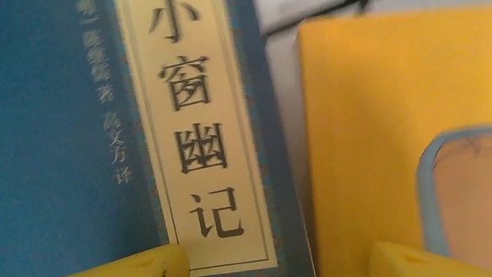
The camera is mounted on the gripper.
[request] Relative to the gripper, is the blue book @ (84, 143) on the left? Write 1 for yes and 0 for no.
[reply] 1
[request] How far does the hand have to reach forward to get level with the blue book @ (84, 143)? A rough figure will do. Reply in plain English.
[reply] 2 cm or so.
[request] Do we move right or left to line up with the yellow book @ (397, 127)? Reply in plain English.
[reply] I'm going with right.
